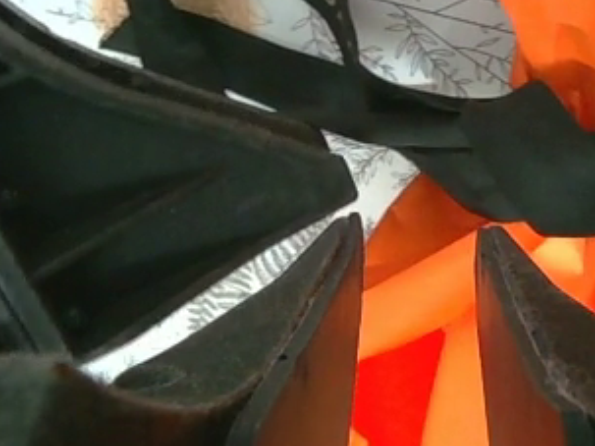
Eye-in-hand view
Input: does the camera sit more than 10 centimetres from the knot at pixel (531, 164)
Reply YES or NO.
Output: YES.
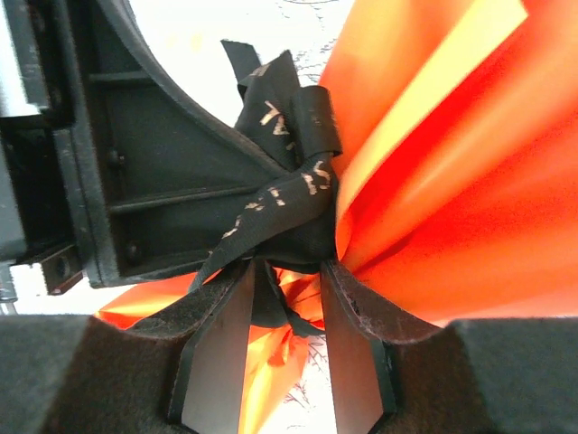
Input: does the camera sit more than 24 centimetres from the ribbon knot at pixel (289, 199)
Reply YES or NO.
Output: NO.
